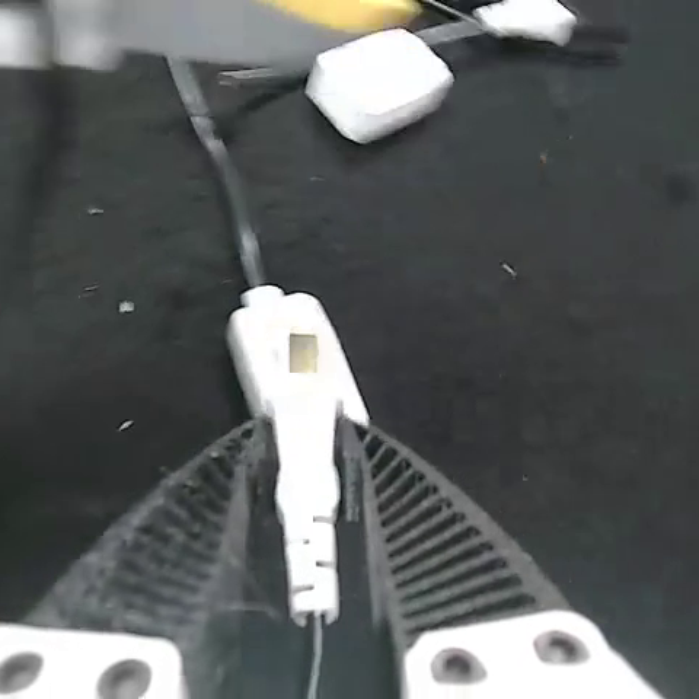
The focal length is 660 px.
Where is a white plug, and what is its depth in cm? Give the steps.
Pixel: (380, 80)
Opposite edges: (357, 40), (401, 127)
Size in pixels = √((401 - 357)² + (127 - 40)²) = 97 px
True size ≈ 3.6 cm
Depth = focal length · true size / size in pixels = 660 · 3.6 / 97 = 24.5 cm
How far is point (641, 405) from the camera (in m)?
0.247
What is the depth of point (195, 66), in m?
0.241
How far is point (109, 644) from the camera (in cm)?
7.3
